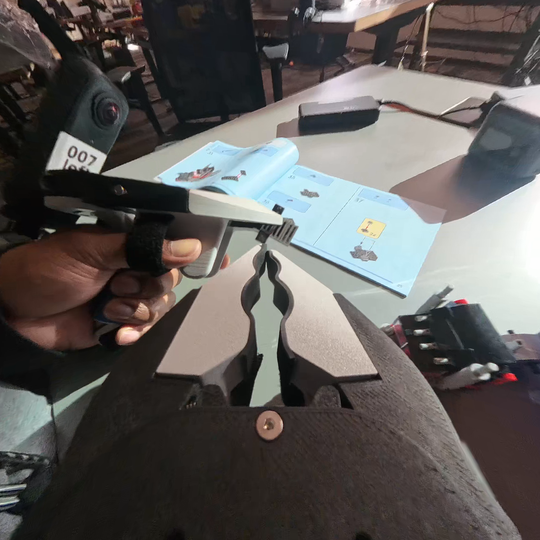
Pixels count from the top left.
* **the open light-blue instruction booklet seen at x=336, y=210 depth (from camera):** 26.3 centimetres
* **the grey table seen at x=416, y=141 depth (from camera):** 33.3 centimetres
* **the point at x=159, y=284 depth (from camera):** 16.3 centimetres
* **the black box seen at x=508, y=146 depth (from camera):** 25.2 centimetres
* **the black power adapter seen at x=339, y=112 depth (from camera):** 36.6 centimetres
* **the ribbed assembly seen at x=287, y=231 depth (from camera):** 16.9 centimetres
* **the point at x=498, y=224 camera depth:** 22.8 centimetres
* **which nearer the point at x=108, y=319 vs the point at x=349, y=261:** The point at x=108, y=319
